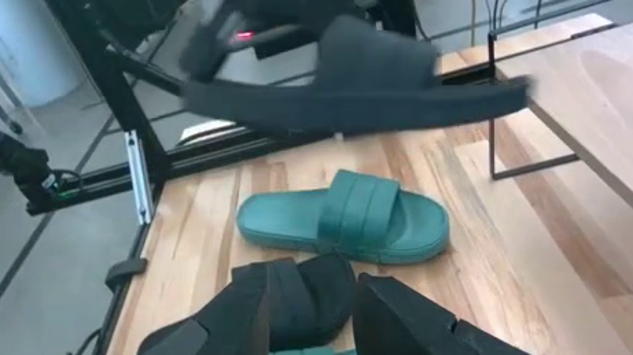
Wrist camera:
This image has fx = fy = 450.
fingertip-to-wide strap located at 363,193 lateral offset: 94 mm right
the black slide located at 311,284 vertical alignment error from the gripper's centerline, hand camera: 182 mm down
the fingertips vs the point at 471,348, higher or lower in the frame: higher
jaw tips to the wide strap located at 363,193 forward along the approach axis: 370 mm
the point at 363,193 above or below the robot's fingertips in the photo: above
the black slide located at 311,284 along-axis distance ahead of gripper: 301 mm
